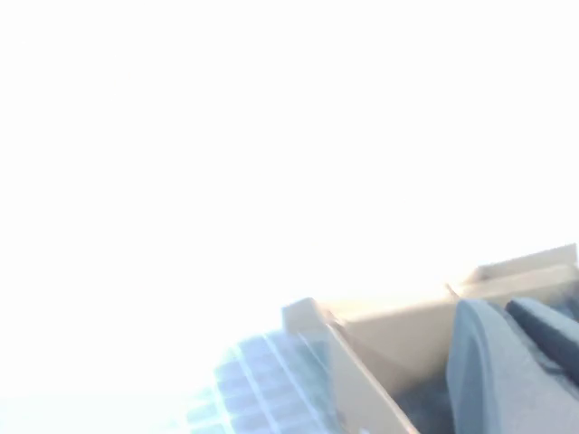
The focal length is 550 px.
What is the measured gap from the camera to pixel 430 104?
768 mm

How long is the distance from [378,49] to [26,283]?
20.86 inches

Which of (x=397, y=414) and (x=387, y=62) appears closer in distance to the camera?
(x=397, y=414)

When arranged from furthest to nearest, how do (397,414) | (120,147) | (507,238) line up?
(507,238)
(120,147)
(397,414)

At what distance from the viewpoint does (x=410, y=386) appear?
59.8 centimetres

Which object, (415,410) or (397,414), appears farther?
(415,410)

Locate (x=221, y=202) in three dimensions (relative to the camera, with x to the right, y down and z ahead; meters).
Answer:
(-0.085, -0.034, 0.712)

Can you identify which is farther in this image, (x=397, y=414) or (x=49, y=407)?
(x=49, y=407)

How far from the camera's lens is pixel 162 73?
2.138 ft

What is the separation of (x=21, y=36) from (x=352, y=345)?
1.614ft

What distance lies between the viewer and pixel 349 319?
0.578 meters

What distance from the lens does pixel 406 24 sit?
28.64 inches

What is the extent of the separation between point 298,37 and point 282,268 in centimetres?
30.7

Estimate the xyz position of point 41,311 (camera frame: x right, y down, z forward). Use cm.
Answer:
(-30.1, 10.1, 67.9)

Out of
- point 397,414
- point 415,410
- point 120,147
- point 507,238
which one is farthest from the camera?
point 507,238

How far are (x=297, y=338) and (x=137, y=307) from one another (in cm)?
23.3

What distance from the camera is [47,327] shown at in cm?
68.8

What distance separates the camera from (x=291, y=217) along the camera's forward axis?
2.461 feet

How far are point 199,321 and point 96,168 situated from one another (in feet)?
0.812

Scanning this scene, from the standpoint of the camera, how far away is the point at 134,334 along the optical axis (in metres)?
0.731

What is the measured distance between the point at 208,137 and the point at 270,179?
9.8 cm

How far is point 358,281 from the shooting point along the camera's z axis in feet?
2.680

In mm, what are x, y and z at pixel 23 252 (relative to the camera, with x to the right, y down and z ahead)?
(-310, 28, 652)
